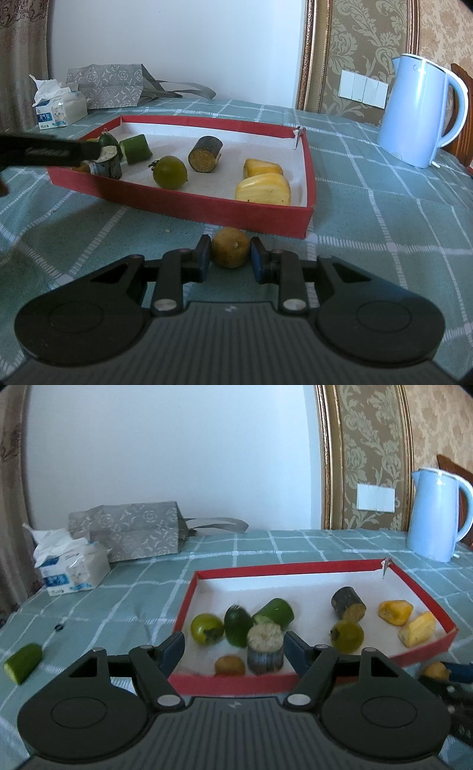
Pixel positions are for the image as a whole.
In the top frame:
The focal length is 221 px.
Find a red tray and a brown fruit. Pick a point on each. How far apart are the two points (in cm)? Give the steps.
Red tray: at (183, 204), depth ≈ 18.3 cm
Brown fruit: at (230, 251), depth ≈ 13.1 cm
Difference across the image ≈ 4.6 cm
Depth difference = 18.3 − 13.1 = 5.2 cm
Total distance = √(difference across the image² + depth difference²) = √(4.6² + 5.2²) = 6.9 cm
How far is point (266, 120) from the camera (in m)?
0.45
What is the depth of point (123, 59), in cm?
71.9
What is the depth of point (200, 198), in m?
0.17
